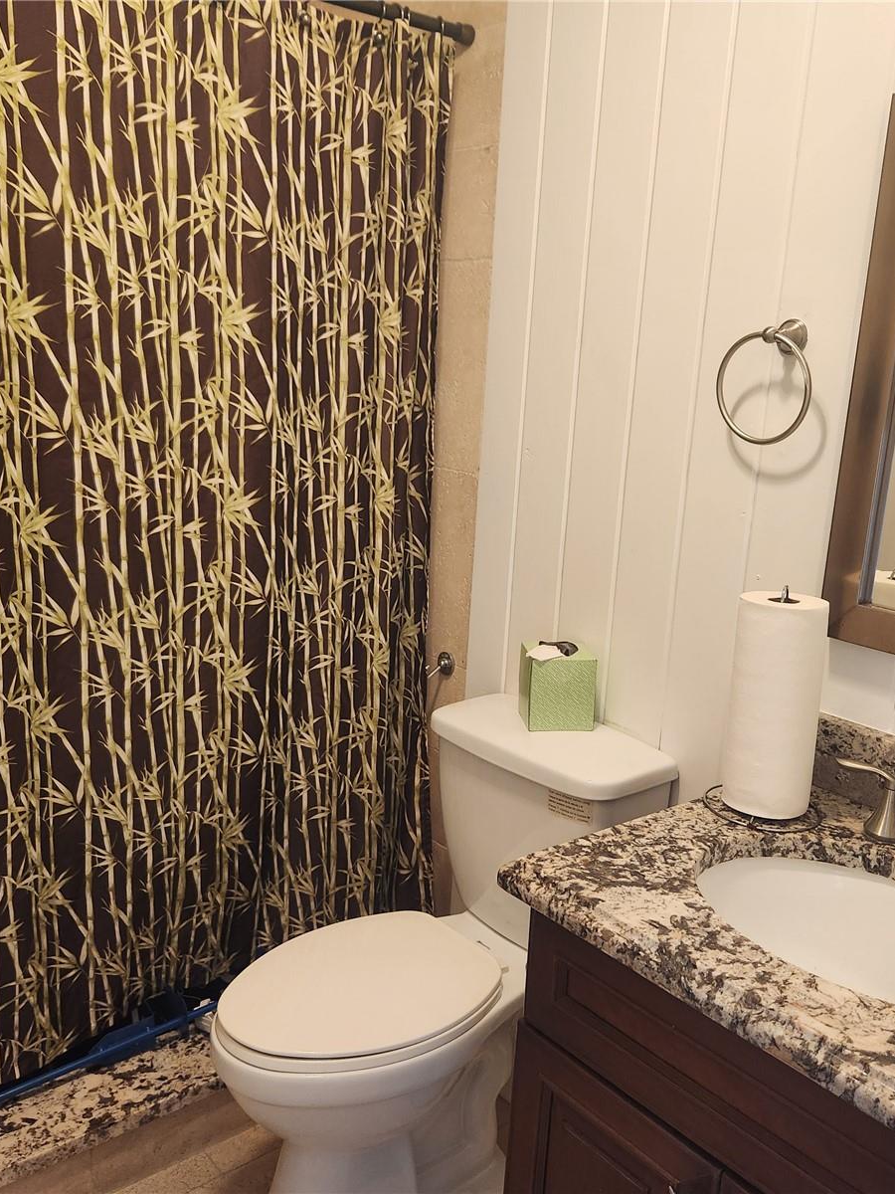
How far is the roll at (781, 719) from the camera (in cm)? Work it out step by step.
Edges: (788, 588), (764, 820)
Real span ≈ 30.8 cm
Span in pixels = √((788 - 764)² + (820 - 588)²) = 233 px
Focal length ≈ 1060 px
Distance = focal length × real span / span in pixels = 1060 × 30.8 / 233 = 140.1 cm
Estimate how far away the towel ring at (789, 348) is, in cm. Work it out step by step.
Edges: (764, 327), (763, 446)
Real span ≈ 16.8 cm
Span in pixels = √((764 - 763)² + (446 - 327)²) = 119 px
Distance = focal length × real span / span in pixels = 1060 × 16.8 / 119 = 149.6 cm
